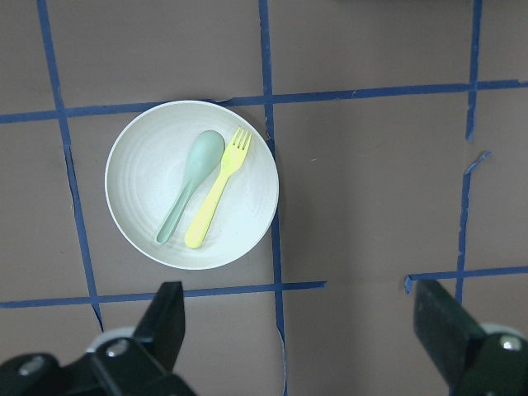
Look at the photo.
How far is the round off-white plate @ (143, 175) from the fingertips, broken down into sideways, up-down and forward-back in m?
0.170 metres left, then 0.001 metres up, then 0.307 metres forward.
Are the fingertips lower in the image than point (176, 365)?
No.
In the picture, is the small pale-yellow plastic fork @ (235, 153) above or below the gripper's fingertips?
Above.
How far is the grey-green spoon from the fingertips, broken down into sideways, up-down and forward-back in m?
0.096 metres left, then 0.024 metres up, then 0.299 metres forward.
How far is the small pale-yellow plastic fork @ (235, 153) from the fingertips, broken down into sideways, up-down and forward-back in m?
0.060 metres left, then 0.028 metres up, then 0.305 metres forward.
